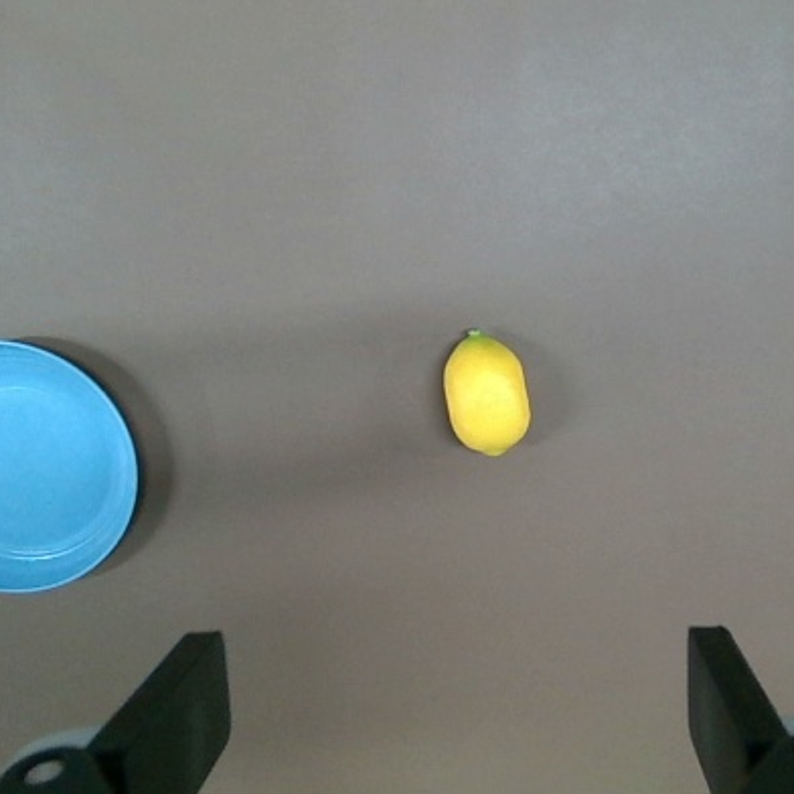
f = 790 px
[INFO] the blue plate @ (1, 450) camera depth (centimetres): 59.2
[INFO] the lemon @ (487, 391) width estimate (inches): 2.3
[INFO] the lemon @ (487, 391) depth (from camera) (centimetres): 54.0
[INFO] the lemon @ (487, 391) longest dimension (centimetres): 9.0
